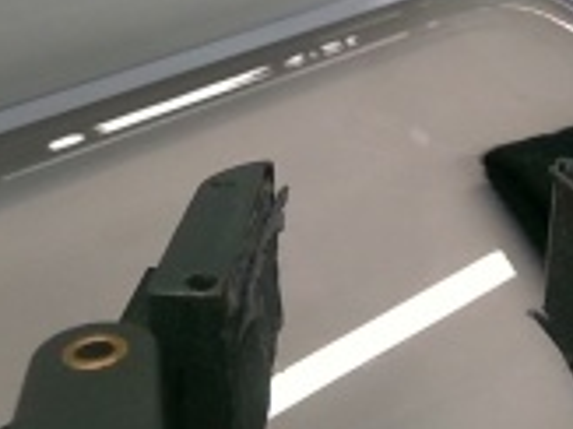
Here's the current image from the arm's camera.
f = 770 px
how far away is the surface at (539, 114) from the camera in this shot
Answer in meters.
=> 0.204 m from the camera.
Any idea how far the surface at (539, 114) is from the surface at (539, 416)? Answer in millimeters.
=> Straight line: 86 mm.
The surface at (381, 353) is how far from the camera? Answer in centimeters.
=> Close to 15.9 cm.
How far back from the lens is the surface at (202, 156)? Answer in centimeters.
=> The camera is 18.1 cm from the surface at (202, 156).
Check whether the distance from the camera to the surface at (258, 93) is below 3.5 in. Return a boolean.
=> False
